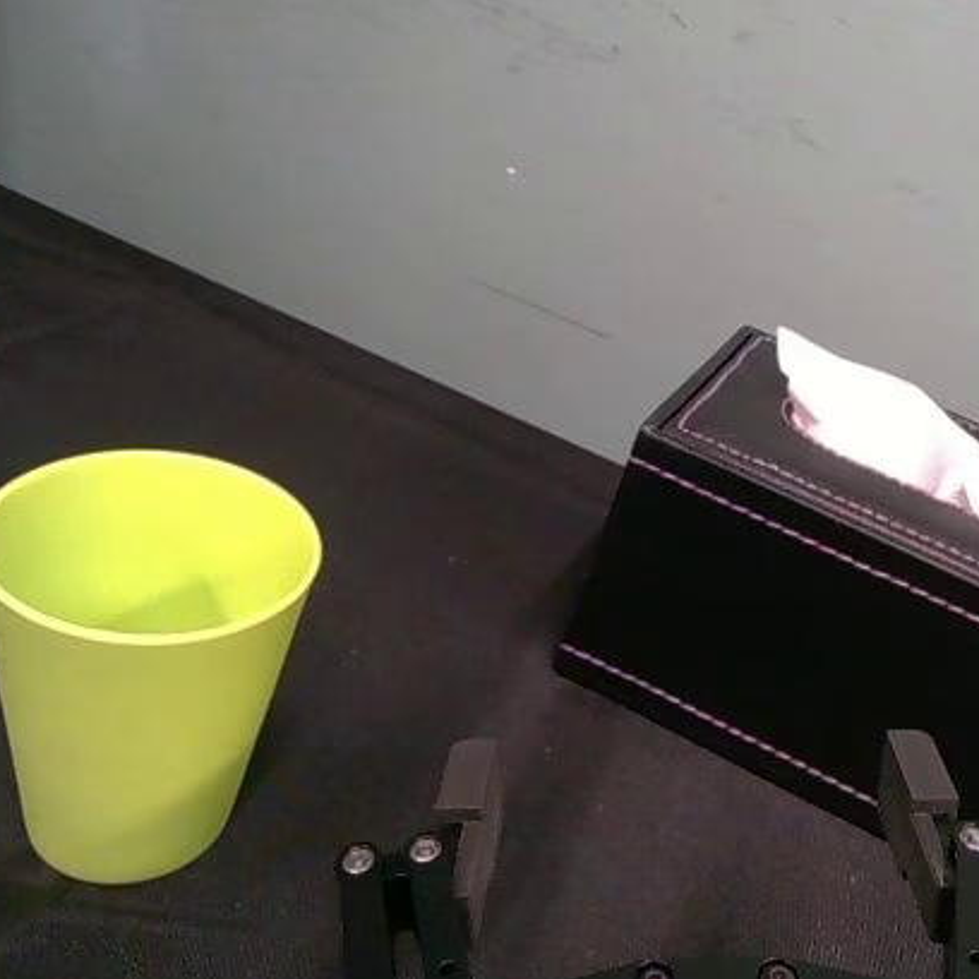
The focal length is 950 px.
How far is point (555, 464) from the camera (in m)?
0.43
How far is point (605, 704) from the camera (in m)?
0.31
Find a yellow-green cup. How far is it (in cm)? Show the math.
Location: (145, 577)
Opposite edges: (126, 451), (206, 848)
Size in the image = sqrt((206 - 126)^2 + (848 - 451)^2) = 405 px
Real size: about 9.4 cm
Distance from the camera = focal length * real size / size in the image = 950 * 9.4 / 405 = 22.0 cm
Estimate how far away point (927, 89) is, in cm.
57.2
